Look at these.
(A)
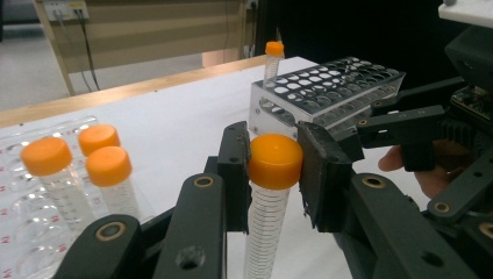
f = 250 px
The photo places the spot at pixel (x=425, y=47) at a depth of 918 mm.
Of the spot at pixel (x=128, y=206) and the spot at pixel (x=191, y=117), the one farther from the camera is the spot at pixel (x=191, y=117).
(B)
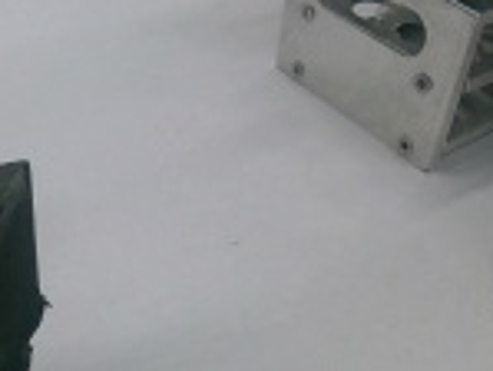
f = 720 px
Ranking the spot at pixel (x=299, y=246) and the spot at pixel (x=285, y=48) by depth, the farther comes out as the spot at pixel (x=285, y=48).
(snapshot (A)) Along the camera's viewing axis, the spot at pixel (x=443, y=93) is 172 mm out.
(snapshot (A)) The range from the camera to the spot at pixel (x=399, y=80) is 398 mm.
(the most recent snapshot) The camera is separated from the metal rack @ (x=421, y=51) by 290 mm.
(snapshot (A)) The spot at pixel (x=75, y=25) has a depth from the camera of 1252 mm.
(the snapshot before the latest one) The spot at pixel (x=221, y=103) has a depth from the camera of 437 mm.
